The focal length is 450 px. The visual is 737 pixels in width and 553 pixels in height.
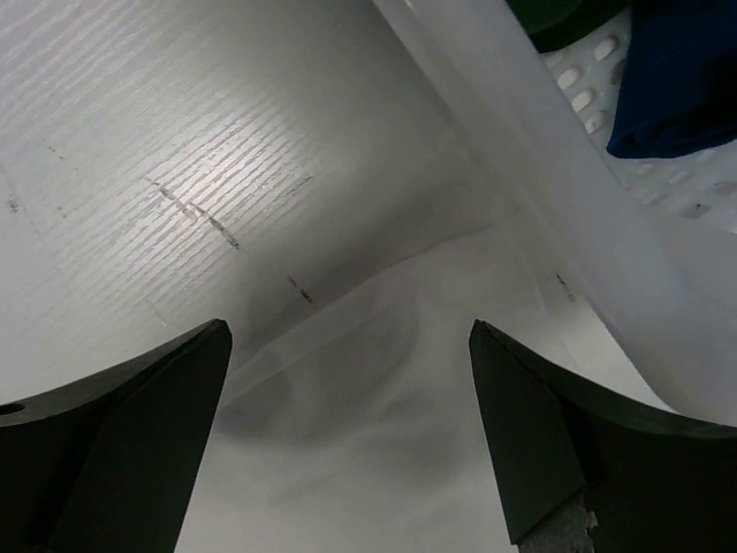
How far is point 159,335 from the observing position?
0.164 meters

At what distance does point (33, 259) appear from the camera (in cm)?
15.4

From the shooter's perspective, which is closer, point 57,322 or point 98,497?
point 98,497

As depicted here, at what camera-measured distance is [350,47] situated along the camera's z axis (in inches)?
5.92

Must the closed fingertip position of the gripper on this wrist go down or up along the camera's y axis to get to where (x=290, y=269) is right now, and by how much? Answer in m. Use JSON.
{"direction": "up", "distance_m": 0.022}

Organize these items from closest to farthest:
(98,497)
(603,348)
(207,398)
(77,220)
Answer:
(98,497), (207,398), (77,220), (603,348)

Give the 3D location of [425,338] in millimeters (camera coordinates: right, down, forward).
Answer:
(22, 21, 175)

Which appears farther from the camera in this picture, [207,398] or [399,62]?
[399,62]

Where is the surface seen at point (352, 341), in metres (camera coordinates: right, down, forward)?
(-0.006, 0.022, 0.173)

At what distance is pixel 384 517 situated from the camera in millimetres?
191

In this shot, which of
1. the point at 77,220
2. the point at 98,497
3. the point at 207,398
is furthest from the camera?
the point at 77,220

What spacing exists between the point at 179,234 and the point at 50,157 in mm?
47

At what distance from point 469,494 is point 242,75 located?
0.186 meters

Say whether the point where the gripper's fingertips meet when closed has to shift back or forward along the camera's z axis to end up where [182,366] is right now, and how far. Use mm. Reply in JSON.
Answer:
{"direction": "back", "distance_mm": 36}

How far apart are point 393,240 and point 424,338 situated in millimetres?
40

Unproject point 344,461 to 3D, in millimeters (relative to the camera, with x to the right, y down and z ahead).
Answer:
(-10, 72, 183)

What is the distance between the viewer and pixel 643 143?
0.481 feet

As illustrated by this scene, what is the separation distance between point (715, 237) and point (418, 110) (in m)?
0.130

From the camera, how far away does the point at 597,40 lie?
0.497ft

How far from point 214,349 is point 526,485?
93mm

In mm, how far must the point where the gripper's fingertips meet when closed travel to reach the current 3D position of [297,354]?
32

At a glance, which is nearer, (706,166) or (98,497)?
(98,497)

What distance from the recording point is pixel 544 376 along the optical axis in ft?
0.322

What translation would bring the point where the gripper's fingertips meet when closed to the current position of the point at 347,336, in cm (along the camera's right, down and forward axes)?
(-0.2, 0.4, 2.3)

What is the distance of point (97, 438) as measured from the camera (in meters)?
0.078

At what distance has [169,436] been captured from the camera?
107 millimetres

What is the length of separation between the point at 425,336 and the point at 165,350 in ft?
0.315
